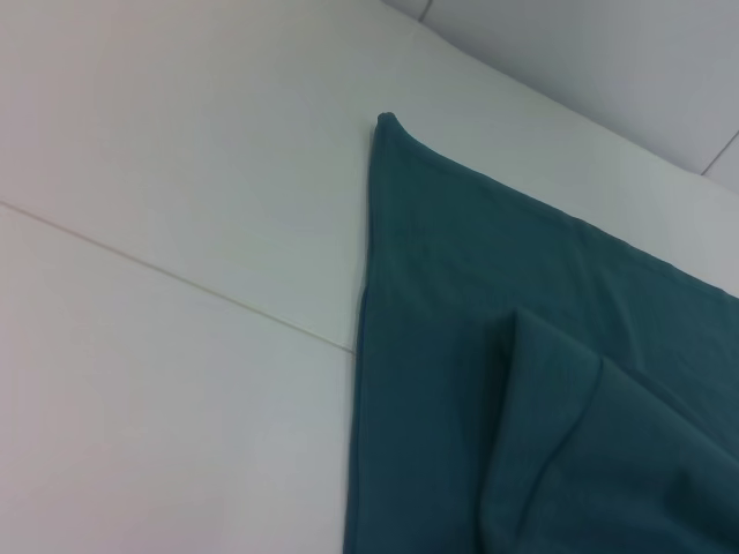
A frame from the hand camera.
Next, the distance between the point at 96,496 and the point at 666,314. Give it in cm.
about 42.4 cm

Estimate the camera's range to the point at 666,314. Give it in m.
about 0.513 m

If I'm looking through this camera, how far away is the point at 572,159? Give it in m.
about 0.696 m

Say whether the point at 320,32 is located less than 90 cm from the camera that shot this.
yes

